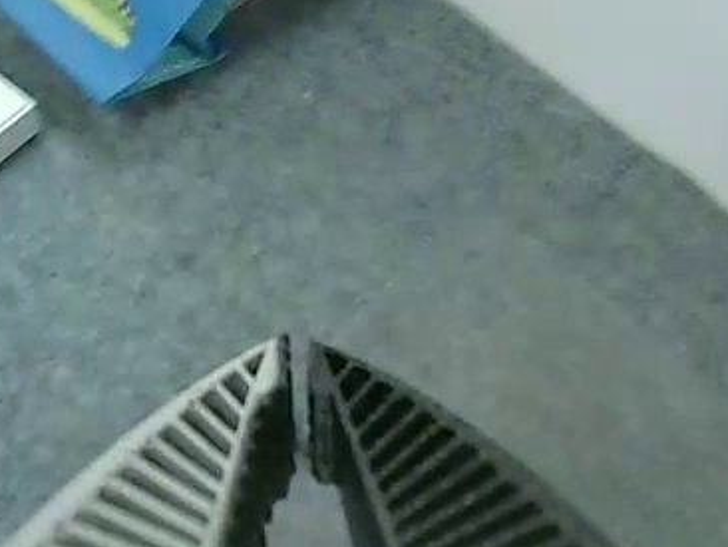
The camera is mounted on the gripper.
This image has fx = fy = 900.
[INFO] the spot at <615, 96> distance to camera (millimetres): 503
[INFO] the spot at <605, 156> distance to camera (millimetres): 495
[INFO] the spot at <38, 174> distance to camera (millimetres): 408
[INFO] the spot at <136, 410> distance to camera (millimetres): 372
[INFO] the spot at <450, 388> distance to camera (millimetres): 409
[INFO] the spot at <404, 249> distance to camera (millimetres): 436
